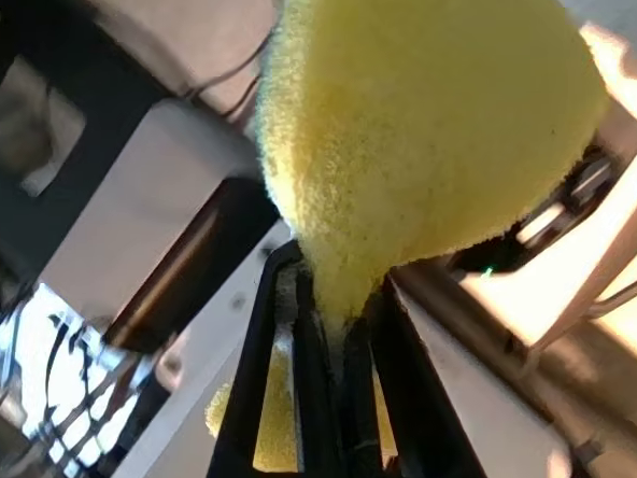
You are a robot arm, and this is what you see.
Which is closer to the camera if you compare pixel (531, 318) and pixel (38, 239)?
=> pixel (38, 239)
Which is closer to the camera if you compare pixel (589, 454) and pixel (560, 242)?
=> pixel (589, 454)
How much distance separates the camera from pixel (37, 99) (metres)?
=> ~0.374 meters
How far does the camera sit from pixel (180, 116) (metres)?
=> ~0.352 meters
At what distance from the camera does pixel (226, 172) appear (metres)?
=> ~0.351 meters
